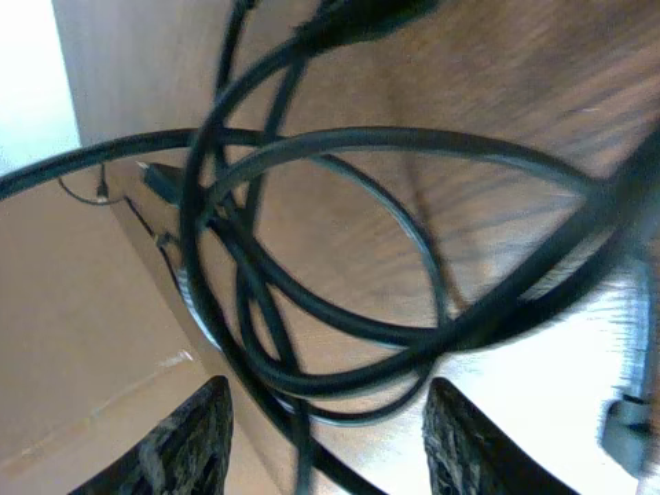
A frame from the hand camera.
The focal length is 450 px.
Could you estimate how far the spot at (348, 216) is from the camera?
22.0 centimeters
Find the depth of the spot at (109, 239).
84.9 centimeters
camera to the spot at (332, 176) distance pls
21.5 centimeters
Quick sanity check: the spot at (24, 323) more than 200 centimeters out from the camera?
no
